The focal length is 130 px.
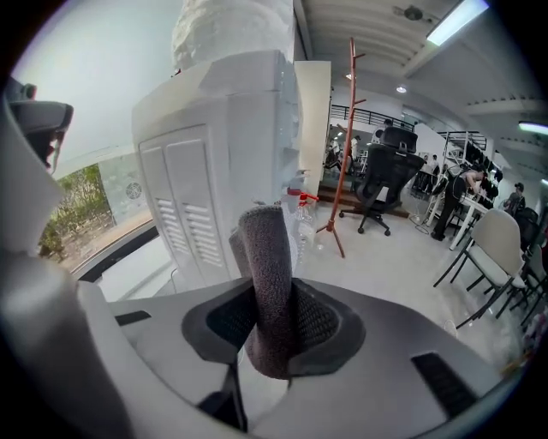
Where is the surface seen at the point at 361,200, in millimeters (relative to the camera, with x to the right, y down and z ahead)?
(942, -180, 1238)

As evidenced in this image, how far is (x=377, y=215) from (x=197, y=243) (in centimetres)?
187.3

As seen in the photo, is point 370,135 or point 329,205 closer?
point 329,205

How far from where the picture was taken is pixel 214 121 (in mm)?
115

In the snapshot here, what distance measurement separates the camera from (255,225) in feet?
0.313

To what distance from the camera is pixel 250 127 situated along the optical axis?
0.367ft

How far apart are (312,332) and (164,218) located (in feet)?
0.955

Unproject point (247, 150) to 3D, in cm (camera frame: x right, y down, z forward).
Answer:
(-2.8, -6.9, 12.4)

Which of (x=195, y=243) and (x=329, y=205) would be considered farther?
(x=329, y=205)

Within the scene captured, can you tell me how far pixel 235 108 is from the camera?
10.5 cm

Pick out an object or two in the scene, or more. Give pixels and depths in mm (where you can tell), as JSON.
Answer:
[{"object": "red coat stand", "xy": [346, 145]}, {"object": "grey cloth", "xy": [267, 282], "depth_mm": 87}]

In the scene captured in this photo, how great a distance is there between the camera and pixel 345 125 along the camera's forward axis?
5.022 meters

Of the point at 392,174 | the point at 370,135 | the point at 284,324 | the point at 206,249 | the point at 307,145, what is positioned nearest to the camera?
the point at 284,324

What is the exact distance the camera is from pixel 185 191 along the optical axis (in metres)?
0.170

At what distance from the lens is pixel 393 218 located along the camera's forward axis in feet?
5.443

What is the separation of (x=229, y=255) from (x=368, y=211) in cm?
161.9

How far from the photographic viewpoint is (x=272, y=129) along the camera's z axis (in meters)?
0.109

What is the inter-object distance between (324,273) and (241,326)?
93.0 centimetres
